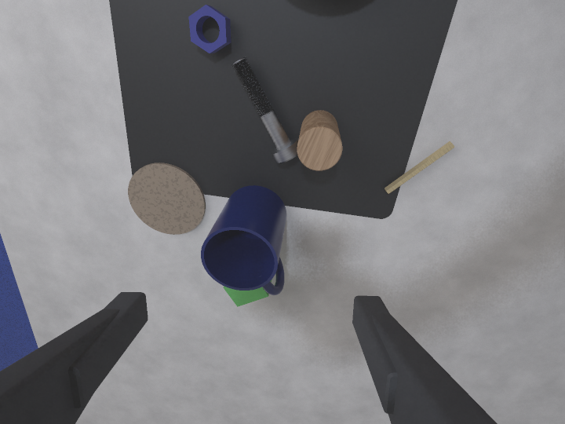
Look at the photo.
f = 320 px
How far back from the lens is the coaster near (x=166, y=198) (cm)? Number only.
37.4
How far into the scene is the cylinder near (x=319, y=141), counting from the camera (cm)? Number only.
25.6
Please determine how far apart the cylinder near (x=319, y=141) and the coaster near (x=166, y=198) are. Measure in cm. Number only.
20.8
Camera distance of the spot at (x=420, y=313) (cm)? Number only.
42.4
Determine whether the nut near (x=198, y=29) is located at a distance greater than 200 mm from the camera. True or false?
True.
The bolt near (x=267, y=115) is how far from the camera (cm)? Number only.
29.9
